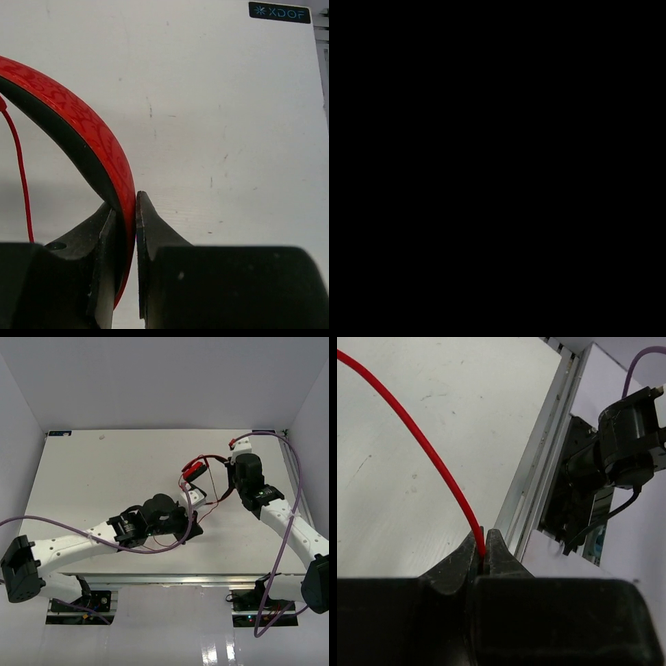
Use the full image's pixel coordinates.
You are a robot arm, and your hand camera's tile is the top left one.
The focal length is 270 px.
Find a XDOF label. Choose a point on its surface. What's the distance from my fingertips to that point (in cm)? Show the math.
Where the fingertips would meet: pixel (129, 198), depth ≈ 14.9 cm
XDOF label: pixel (279, 13), depth ≈ 46.2 cm
Forward = object depth − fingertip depth = 46.2 − 14.9 = 31.3 cm
Right of the fingertips ≈ 24.7 cm
Down from the fingertips ≈ -28.7 cm
Total distance = √(forward² + right² + down²) = √(31.3² + 24.7² + (-28.7)²) = 49.1 cm
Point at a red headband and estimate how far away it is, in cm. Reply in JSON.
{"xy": [58, 109], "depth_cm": 10.2}
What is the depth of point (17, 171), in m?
0.360
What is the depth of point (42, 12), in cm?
42.4
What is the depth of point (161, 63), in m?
0.418
